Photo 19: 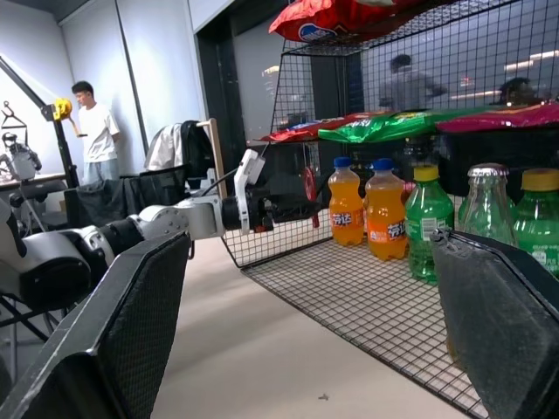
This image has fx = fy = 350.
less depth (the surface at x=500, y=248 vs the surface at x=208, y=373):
The surface at x=500, y=248.
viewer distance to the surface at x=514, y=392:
65 millimetres.
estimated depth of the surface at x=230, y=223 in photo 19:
480 millimetres.
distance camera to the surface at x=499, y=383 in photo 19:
69 millimetres.
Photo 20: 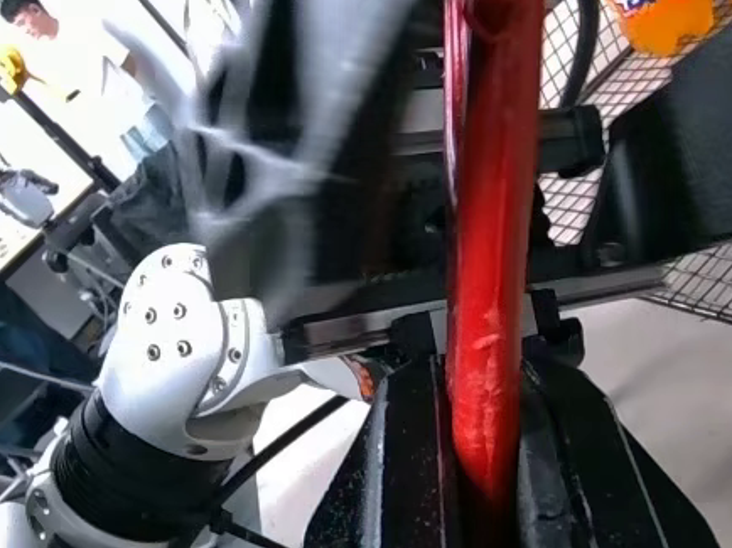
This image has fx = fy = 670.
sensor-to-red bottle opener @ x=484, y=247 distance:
61 millimetres.
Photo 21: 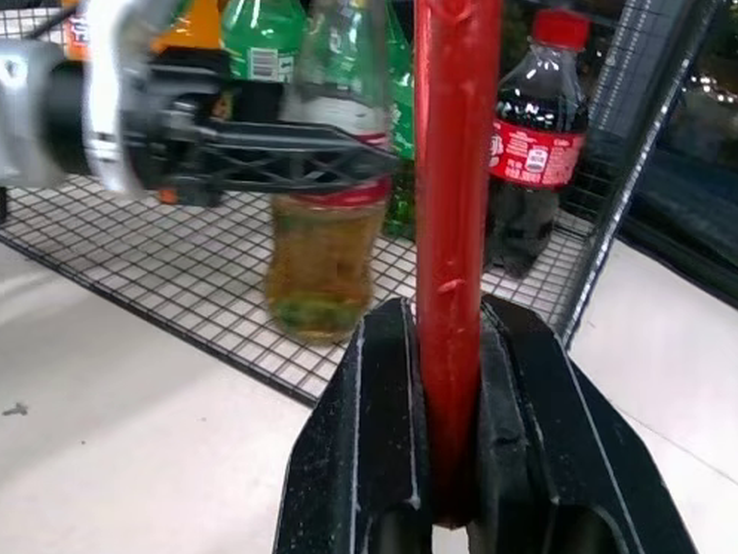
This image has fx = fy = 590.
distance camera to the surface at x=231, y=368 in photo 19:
343 millimetres.
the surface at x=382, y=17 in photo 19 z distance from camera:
418 millimetres.
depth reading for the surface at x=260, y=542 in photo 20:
289 millimetres.
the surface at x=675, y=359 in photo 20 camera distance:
250 millimetres.
